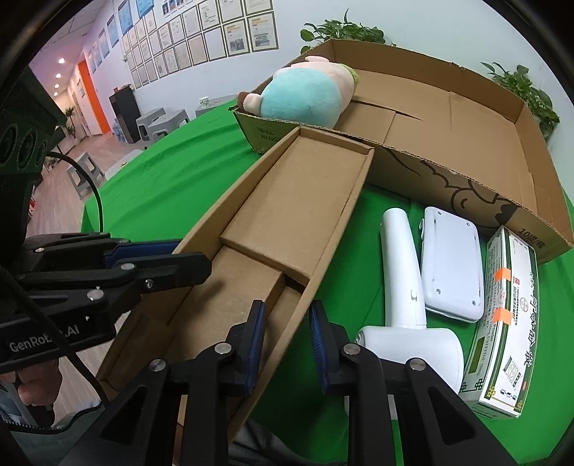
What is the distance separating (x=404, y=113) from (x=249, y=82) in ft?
5.206

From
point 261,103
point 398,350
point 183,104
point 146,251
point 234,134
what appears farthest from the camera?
point 183,104

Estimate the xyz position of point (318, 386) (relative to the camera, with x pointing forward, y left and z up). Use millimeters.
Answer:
(120, -20, -88)

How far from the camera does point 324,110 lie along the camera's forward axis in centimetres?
19.9

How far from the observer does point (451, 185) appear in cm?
15.5

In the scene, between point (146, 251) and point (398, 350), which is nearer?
point (398, 350)

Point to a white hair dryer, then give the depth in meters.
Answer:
(398, 258), 0.139 meters

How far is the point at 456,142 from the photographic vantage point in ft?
0.727

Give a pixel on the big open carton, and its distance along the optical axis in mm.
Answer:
(448, 143), 223 mm

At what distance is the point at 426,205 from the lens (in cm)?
19.8

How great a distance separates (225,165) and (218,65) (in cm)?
181.1

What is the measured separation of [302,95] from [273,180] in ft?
0.361

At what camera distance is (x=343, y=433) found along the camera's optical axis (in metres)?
0.098

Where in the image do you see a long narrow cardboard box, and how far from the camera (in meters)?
(298,194), 0.155 meters

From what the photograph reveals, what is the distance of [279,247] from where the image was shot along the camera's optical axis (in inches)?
5.38

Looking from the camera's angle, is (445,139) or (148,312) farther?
(445,139)

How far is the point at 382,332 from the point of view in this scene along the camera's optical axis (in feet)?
0.309

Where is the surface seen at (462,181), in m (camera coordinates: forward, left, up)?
(0.142, -0.156, 0.059)

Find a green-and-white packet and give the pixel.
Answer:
(502, 315)

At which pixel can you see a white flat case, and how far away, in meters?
[450, 265], 0.137 meters

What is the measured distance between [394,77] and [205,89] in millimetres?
1955

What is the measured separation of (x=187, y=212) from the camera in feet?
0.758
